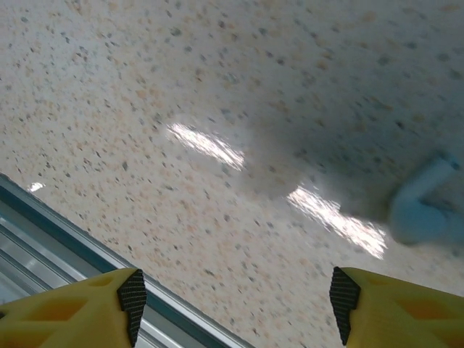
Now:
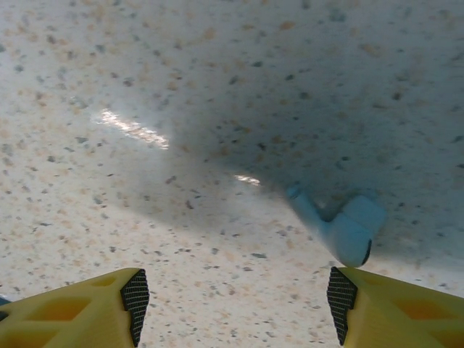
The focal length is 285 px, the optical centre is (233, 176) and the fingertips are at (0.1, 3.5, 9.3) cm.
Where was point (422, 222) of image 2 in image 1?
out of view
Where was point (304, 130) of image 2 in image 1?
[449, 111]
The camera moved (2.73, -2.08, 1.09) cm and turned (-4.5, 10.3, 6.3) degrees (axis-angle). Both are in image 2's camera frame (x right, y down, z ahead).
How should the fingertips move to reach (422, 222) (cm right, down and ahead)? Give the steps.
Match in image 1: out of view, so can't triangulate
Estimated depth ≈ 9.3 cm
Right of the camera = (x − centre x) × depth / focal length = (422 − 233) × 9.3 / 285 = 6.2 cm
Down from the camera = (y − centre y) × depth / focal length = (222 − 176) × 9.3 / 285 = 1.5 cm
Offset = (right, down, depth) − fingertips = (6.2, 1.5, 9.3) − (0.1, 3.5, 9.3) = (6.1, -2.0, 0.0) cm
Between the fingers? no
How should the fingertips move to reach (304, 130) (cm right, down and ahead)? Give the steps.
Match in image 1: (449, 111)
Lens distortion: small
With the camera's turn undone = (449, 111) rotated by (4.5, -10.3, -6.3) degrees = (373, 76)
Shift in x = 373 − 304 = 69 px
Pixels from centre = 373 − 233 = 140 px
Depth = (focal length × move right − pixels from centre × move ahead) / shift = (285 × 2.73 − 140 × 1.09) / 69 = (778.05 − 152.6) / 69 = 625.45 / 69 = 9.1 cm
Right of the camera = (x − centre x) × depth / focal length = (304 − 233) × 9.1 / 285 = 2.3 cm
Down from the camera = (y − centre y) × depth / focal length = (130 − 176) × 9.1 / 285 = -1.5 cm
Offset = (right, down, depth) − fingertips = (2.3, -1.5, 9.1) − (0.1, 3.5, 9.3) = (2.2, -5.0, -0.2) cm
Between the fingers? no
